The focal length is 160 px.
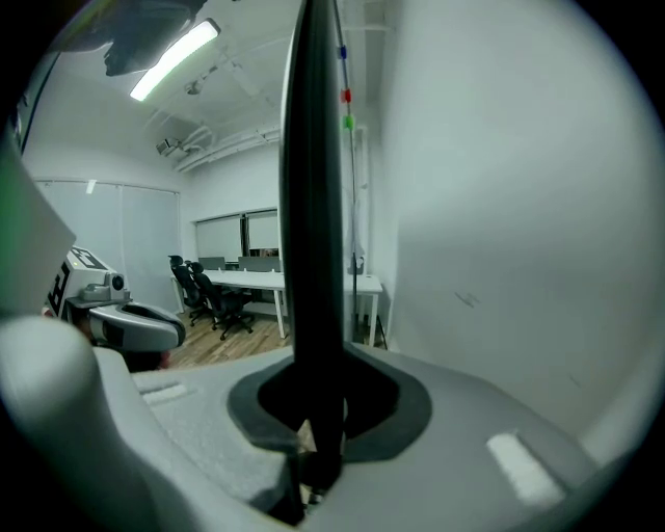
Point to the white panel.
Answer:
(520, 229)

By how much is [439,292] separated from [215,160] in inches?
169.18

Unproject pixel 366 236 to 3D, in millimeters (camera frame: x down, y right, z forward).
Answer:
(-452, 473, 2374)

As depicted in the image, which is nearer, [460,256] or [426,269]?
[460,256]

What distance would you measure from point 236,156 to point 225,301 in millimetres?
2767

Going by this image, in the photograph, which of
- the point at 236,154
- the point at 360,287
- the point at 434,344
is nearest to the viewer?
the point at 434,344

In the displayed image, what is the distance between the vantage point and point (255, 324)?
2.369m

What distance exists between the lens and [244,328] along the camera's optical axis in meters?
2.216

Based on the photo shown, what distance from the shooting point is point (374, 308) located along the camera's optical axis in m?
1.734

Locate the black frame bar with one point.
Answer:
(315, 207)

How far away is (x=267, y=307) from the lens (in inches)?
116.68

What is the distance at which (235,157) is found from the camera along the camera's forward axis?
243.4 centimetres

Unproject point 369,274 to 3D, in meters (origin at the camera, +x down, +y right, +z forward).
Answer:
(0.144, 0.519, 2.377)

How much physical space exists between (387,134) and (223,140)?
2.732 meters

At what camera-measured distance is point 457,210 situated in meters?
0.514

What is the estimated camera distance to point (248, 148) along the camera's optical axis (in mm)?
2258

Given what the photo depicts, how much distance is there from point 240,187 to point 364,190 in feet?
7.567

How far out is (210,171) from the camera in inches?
100.53

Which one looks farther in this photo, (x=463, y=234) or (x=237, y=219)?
(x=237, y=219)
